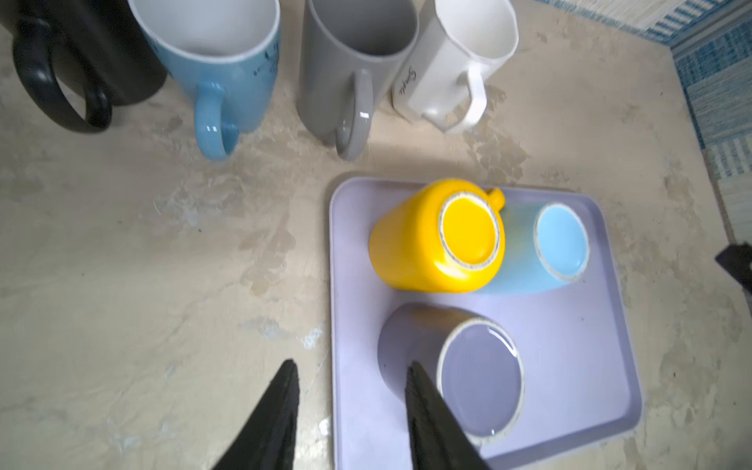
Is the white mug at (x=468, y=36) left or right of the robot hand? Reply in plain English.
The white mug at (x=468, y=36) lies to the gripper's right.

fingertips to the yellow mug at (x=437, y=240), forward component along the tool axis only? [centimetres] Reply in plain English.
Moving straight along its axis, the tool tip reaches the level of the yellow mug at (x=437, y=240) after 9.1 cm.

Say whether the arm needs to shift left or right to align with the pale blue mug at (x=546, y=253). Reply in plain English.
Horizontally, the pale blue mug at (x=546, y=253) is offset from the gripper to the right.

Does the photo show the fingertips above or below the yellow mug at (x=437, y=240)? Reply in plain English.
The fingertips appear below the yellow mug at (x=437, y=240) in the photo.

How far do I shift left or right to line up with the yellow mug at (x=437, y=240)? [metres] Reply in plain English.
The sideways correction needed to align the end effector with the yellow mug at (x=437, y=240) is 0.053 m to the right.

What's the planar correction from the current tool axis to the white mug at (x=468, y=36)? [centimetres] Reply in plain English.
The sideways and vertical offset from the gripper's axis to the white mug at (x=468, y=36) is 10.8 cm to the right and 12.8 cm up.

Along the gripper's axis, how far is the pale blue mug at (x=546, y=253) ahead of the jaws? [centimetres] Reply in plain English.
Measured along the approach axis, the fingertips are short of the pale blue mug at (x=546, y=253) by 10.3 cm.

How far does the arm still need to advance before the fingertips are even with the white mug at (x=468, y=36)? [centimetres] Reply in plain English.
In the gripper's forward direction, the gap from the tips to the white mug at (x=468, y=36) measures 24.1 cm.

